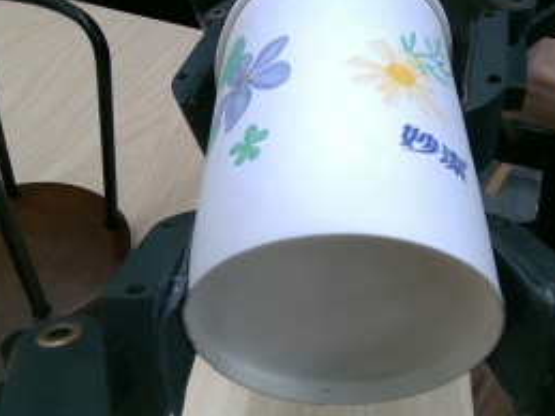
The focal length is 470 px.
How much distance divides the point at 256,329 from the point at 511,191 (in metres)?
1.675

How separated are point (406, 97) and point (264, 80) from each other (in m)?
0.024

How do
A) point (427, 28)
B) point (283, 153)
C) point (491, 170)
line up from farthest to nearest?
point (491, 170)
point (427, 28)
point (283, 153)

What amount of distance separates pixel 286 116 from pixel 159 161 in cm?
28.2

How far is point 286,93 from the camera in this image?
74mm

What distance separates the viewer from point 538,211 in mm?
438

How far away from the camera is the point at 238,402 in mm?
212

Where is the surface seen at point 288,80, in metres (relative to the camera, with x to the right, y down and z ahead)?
(0.002, -0.021, 0.075)

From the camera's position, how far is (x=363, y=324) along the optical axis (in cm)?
7.1

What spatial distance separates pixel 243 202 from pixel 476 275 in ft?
0.106

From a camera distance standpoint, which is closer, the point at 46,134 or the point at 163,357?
the point at 163,357

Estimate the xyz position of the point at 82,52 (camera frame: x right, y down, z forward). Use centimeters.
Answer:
(-18.6, -14.8, 44.8)

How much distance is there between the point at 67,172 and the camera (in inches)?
12.37

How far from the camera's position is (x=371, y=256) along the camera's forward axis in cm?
5.8

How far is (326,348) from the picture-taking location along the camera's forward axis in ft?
0.249

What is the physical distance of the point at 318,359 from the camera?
0.079 m

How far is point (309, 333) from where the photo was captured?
2.87 inches

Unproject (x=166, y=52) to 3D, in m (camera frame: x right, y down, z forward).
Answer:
(-0.112, -0.156, 0.473)

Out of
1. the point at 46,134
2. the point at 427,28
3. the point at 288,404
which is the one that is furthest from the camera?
the point at 46,134

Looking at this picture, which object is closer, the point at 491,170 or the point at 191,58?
the point at 191,58

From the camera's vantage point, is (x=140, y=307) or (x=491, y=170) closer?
(x=140, y=307)

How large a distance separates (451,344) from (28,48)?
478mm
